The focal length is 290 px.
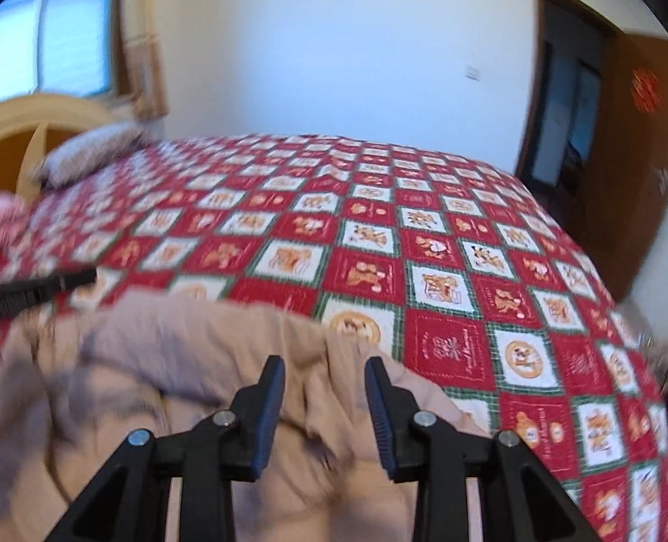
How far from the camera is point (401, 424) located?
0.074 metres

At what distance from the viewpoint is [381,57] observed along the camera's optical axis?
1455 millimetres

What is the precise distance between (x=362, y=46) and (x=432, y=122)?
687 millimetres

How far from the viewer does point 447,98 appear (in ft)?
5.067

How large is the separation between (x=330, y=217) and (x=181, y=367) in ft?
1.133

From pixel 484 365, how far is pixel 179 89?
92.18 inches

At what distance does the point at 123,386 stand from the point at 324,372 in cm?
16.9

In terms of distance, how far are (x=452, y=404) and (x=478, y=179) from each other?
0.730 metres

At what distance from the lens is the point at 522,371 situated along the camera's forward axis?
244 millimetres

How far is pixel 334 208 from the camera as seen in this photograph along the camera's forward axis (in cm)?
50.4

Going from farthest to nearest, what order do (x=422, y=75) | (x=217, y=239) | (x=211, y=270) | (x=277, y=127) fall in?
1. (x=277, y=127)
2. (x=422, y=75)
3. (x=217, y=239)
4. (x=211, y=270)

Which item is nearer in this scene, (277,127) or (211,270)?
(211,270)

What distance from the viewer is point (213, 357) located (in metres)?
0.185

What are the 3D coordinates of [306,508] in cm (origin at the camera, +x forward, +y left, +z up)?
(13.1, 1.5, -14.4)

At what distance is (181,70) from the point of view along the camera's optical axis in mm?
1505

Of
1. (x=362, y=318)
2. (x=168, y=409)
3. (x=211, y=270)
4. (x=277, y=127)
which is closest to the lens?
(x=168, y=409)

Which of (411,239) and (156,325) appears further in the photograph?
(411,239)

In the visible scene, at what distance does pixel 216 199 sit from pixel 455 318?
479 millimetres

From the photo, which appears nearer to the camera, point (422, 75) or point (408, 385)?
point (408, 385)

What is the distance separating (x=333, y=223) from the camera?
45.8 centimetres

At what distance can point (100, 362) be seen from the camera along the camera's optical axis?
0.180 m

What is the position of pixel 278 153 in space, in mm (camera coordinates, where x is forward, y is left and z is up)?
(820, 165, 360)

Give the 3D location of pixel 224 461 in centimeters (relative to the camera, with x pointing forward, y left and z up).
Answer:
(5.8, 2.8, -4.9)
